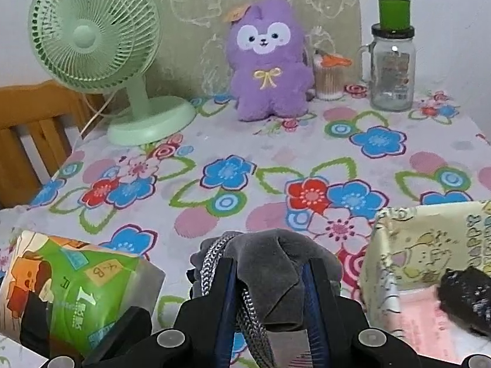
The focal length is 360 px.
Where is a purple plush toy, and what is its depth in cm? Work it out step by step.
Pixel: (270, 82)
Endpoints: (229, 63), (303, 55)
Span in the image = sqrt((303 - 229)^2 + (63 - 55)^2) = 74 px
True span: about 12.4 cm
Distance = focal length * true span / span in the image = 360 * 12.4 / 74 = 60.3 cm
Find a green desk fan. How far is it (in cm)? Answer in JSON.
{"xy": [95, 30], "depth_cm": 42.6}
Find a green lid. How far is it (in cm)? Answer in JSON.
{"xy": [394, 8], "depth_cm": 48.4}
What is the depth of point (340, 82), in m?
0.624
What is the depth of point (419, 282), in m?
0.266
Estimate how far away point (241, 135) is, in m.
0.562
